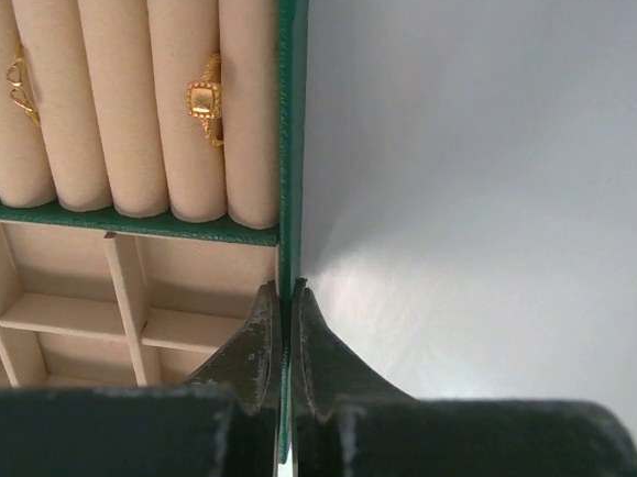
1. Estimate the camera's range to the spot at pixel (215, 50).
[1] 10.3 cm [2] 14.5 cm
[1]
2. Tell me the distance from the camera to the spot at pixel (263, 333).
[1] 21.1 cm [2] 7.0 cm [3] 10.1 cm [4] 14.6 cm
[3]
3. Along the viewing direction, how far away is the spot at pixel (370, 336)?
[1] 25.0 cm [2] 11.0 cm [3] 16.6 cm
[3]
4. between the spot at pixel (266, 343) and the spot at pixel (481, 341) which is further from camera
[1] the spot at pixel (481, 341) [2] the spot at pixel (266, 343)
[1]
